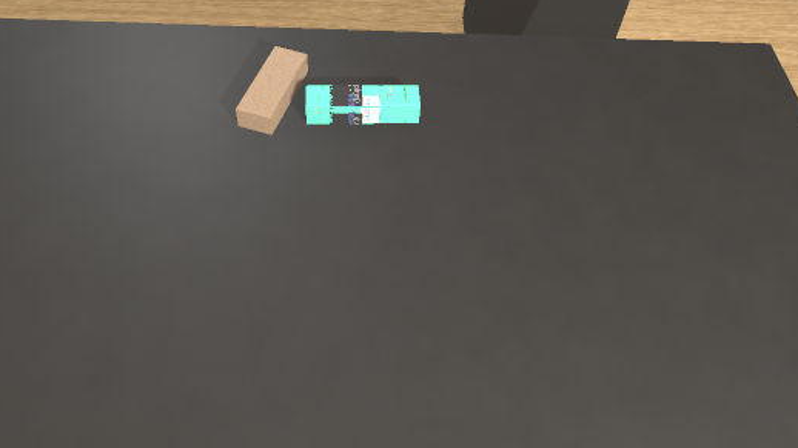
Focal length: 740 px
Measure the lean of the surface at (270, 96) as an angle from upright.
89°.

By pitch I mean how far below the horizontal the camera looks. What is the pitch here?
55°.

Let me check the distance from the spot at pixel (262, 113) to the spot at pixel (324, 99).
88 millimeters.

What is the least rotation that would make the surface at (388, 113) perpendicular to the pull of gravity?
88°.

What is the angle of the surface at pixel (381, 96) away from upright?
90°.

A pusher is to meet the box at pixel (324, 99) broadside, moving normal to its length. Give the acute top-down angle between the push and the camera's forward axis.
4°.

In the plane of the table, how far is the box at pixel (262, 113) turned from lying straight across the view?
73°.

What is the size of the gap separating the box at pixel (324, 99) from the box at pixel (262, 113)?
24 millimeters.

